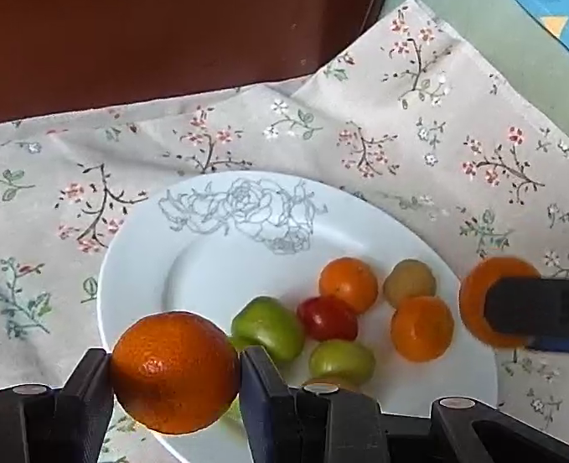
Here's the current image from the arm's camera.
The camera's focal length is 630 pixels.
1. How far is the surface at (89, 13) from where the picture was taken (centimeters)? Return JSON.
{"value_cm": 30.2}
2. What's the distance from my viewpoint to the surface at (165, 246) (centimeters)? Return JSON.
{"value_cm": 29.9}
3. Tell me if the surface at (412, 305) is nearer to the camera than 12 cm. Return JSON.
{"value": false}
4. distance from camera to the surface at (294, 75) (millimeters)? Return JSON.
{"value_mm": 440}
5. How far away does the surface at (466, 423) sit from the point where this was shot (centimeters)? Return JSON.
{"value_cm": 9.5}
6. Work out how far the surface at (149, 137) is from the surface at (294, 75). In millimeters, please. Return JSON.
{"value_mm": 127}
